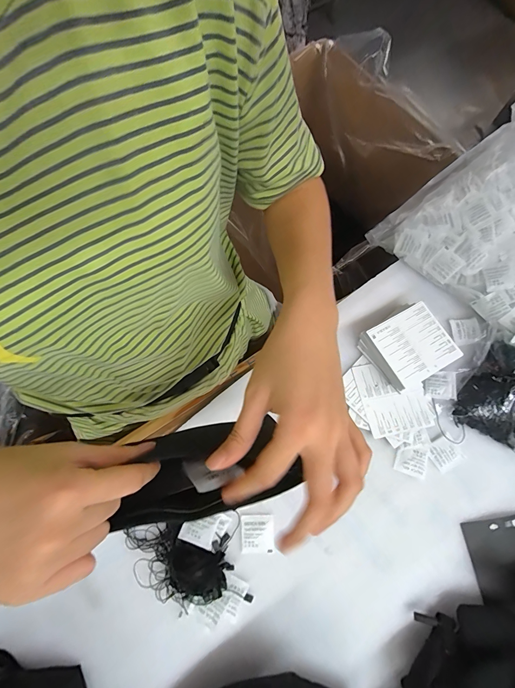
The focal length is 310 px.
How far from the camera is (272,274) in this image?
34.05 inches

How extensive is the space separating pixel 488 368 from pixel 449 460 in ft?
0.45

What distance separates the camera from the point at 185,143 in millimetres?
195

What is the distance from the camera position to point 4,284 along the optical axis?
192 millimetres

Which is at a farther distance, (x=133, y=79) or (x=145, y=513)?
(x=145, y=513)

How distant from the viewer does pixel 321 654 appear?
35.1 cm

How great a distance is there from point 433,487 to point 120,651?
41.7 centimetres

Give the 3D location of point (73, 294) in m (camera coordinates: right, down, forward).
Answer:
(-0.129, -0.035, 0.219)

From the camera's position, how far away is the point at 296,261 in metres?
0.27

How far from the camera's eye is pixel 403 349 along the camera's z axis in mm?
426

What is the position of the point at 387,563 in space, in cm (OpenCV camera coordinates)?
(15.9, 26.7, 38.1)

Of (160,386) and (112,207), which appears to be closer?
(112,207)

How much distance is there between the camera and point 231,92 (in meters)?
0.21

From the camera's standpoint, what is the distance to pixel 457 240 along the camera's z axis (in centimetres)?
46.1

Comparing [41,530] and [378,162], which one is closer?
[41,530]

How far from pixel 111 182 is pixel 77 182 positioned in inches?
0.73

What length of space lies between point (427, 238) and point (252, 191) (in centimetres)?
31.3

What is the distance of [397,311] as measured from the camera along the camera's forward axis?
0.48 metres

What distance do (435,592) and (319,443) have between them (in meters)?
0.34

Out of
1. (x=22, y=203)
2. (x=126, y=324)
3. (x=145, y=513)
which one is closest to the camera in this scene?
(x=22, y=203)

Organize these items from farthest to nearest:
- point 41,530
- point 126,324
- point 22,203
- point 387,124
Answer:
point 387,124, point 126,324, point 22,203, point 41,530

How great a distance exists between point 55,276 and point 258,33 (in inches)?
7.85

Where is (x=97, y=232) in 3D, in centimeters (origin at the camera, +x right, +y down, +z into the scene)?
(-10.4, -7.3, 20.3)
